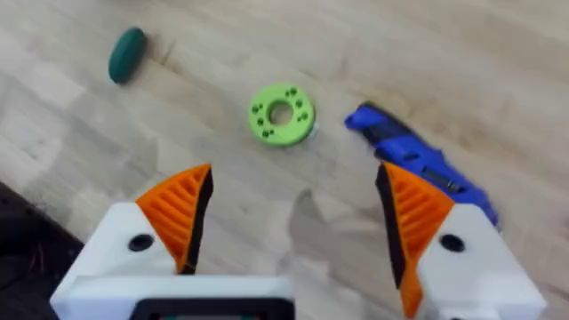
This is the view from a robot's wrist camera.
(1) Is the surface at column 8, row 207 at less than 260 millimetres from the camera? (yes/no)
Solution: No
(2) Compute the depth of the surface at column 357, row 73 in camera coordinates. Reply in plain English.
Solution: It's about 447 millimetres away.
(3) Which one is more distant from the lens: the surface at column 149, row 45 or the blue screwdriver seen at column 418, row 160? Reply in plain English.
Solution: It's the surface at column 149, row 45.
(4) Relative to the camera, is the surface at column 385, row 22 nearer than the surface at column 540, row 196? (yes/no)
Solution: No
